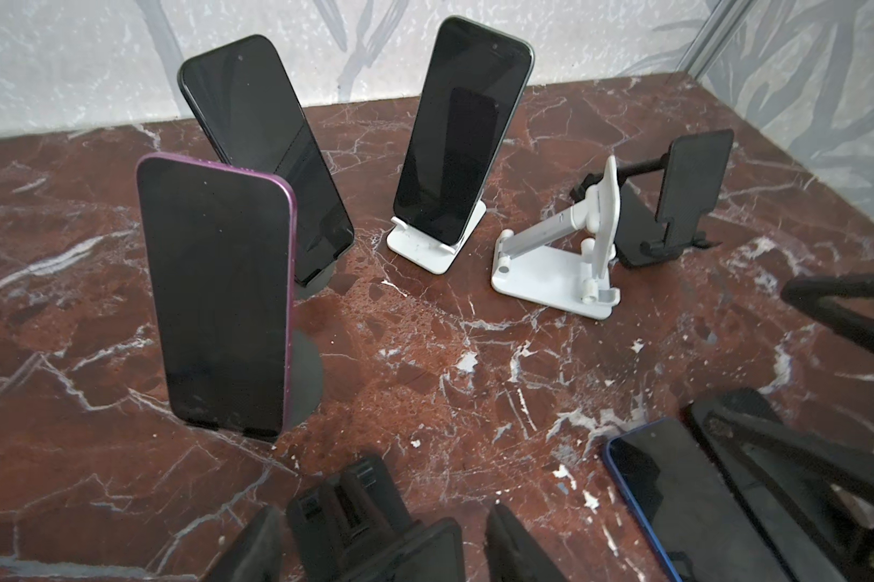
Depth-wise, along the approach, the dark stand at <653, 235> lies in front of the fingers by eleven inches.
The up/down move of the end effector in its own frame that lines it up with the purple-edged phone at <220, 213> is two inches up.
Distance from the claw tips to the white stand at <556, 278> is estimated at twelve inches.
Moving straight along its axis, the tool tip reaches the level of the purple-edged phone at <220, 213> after four inches.
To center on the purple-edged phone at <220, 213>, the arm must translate left.
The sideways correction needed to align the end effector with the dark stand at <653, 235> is ten inches to the right.
